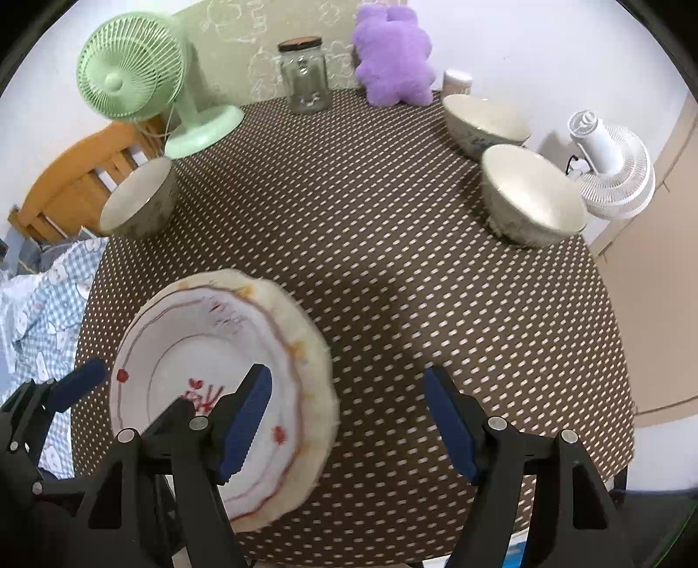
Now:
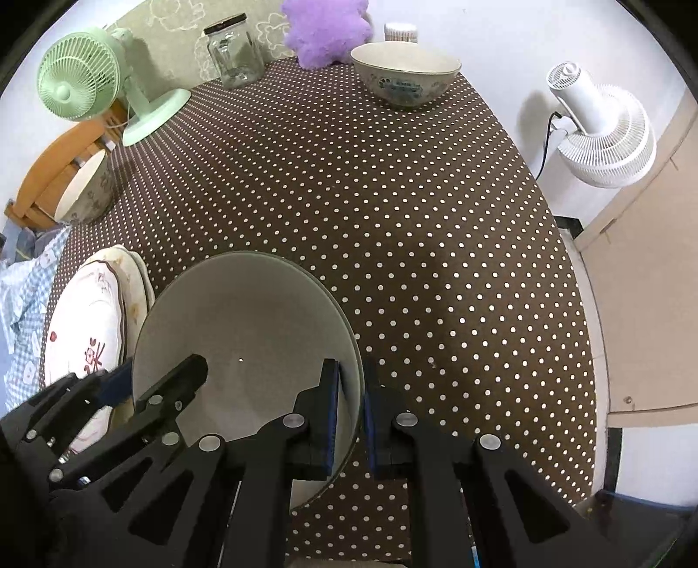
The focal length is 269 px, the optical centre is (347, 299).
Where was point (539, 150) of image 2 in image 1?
hidden
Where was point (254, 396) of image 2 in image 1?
hidden
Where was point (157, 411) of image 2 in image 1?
on the gripper
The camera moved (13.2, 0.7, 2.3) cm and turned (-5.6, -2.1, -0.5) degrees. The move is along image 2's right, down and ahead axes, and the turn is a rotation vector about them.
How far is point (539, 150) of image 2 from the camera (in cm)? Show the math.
Match in image 1: hidden, so can't triangulate
Estimated depth ≈ 57.2 cm
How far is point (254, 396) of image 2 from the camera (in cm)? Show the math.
Match in image 1: hidden, so can't triangulate
Estimated depth ≈ 13.6 cm
